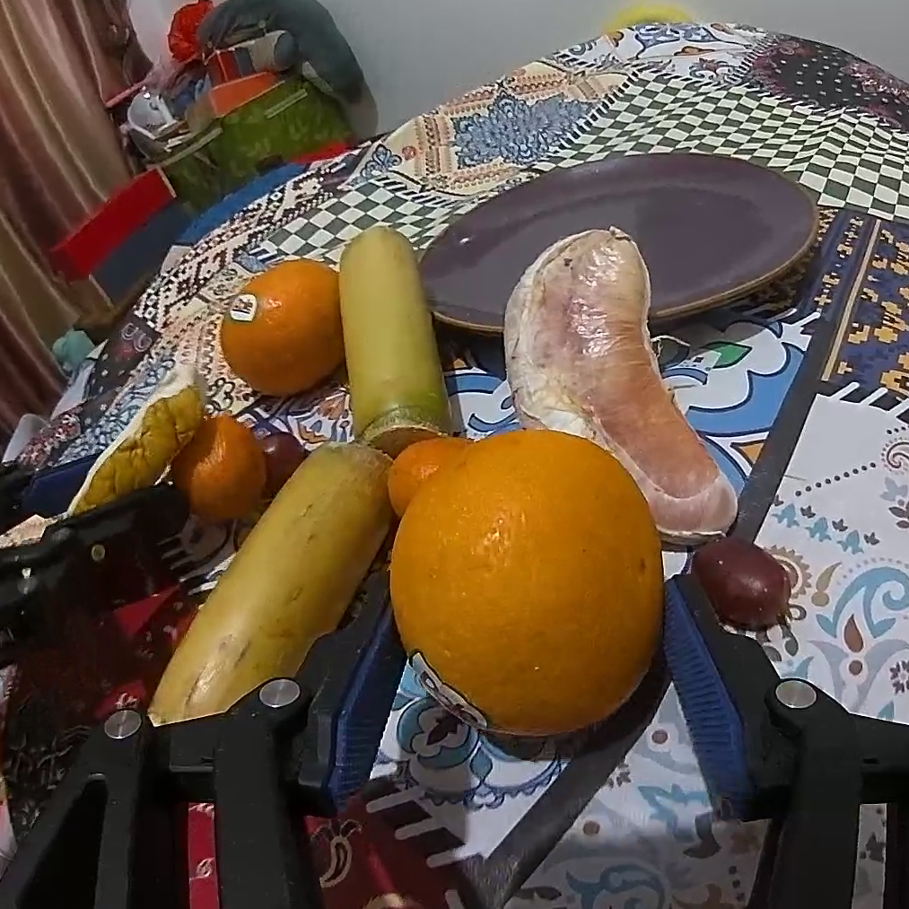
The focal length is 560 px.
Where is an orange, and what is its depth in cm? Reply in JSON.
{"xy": [526, 568], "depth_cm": 8.8}
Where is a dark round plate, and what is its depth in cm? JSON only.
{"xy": [715, 228], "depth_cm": 23.9}
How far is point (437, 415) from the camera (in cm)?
17.7
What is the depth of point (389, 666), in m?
0.09
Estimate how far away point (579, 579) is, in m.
0.09
